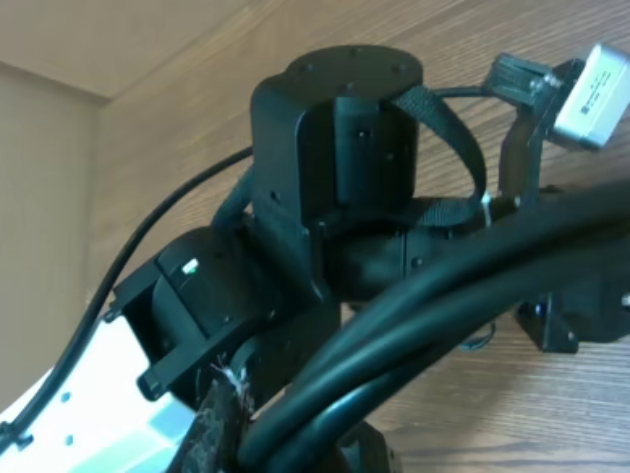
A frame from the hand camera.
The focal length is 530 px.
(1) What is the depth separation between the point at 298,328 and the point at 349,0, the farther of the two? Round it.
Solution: 15 in
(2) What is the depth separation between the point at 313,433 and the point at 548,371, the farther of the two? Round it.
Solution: 13 in
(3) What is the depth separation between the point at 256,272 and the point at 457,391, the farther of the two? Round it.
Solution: 9 in
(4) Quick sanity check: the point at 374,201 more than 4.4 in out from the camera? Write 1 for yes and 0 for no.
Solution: 1
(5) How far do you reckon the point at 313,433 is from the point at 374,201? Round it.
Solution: 6 in
